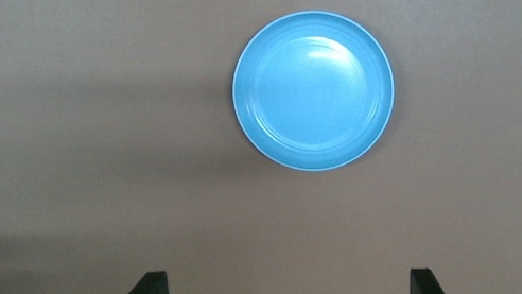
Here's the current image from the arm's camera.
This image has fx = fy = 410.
Question: what correction lines the end effector up with the blue plate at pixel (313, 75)? horizontal and vertical
Answer in cm. Number only. Count left and up as positive.
Answer: [-0.9, 8.1]

Question: How much does the wrist need to advance for the fingertips to be even with the blue plate (cm)? Number only.
Answer: 36.5

